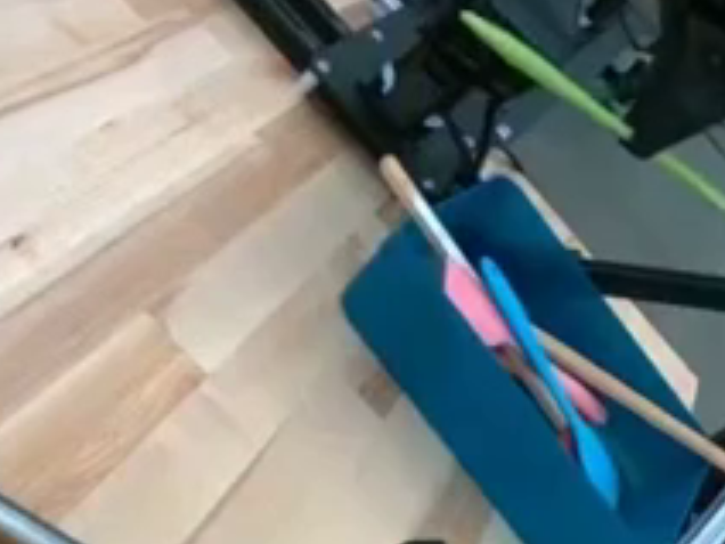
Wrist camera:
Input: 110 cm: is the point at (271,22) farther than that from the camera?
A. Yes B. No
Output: B
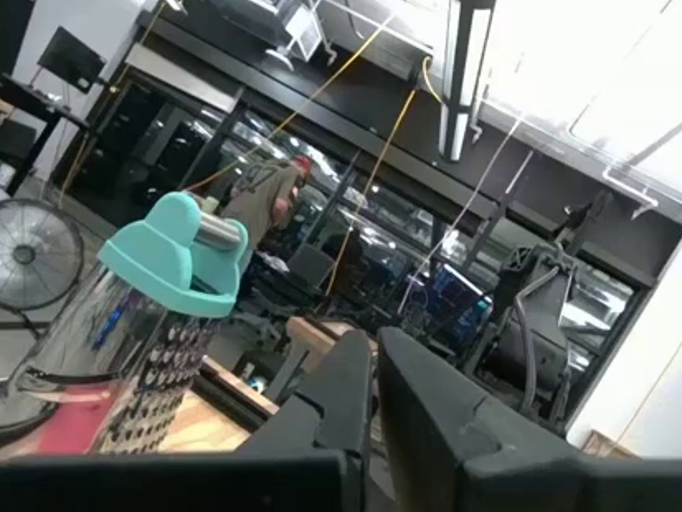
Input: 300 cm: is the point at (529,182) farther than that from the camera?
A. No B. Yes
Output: B
